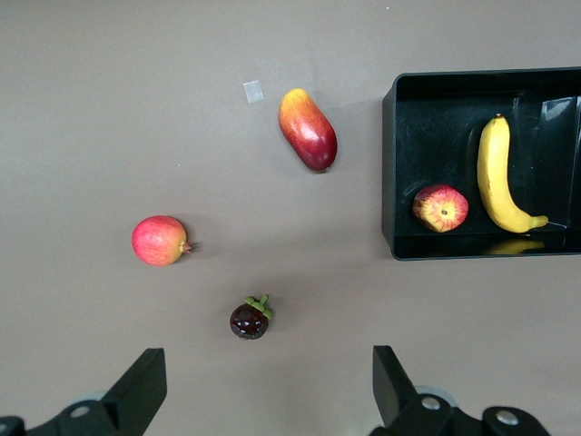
Which side edge of the image is the tray located at (x=437, y=113) close to, left or right?
Right
Because of the banana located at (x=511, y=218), which side of the frame is the risky lane, right or left?
Right
